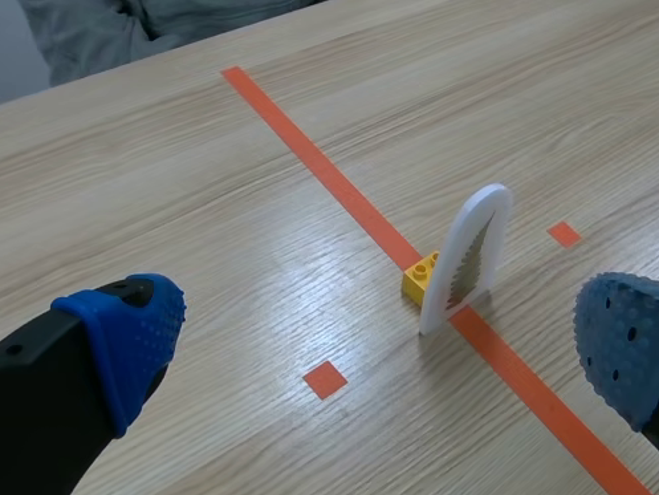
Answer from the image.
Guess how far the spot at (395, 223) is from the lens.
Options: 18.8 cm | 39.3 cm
39.3 cm
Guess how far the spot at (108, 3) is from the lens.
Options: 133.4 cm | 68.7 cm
68.7 cm
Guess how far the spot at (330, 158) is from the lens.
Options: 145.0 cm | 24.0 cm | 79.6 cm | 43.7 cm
43.7 cm
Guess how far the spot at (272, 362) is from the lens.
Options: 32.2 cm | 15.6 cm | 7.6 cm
32.2 cm
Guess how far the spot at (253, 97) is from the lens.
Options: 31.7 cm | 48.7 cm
48.7 cm
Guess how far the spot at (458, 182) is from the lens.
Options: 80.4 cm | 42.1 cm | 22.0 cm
42.1 cm
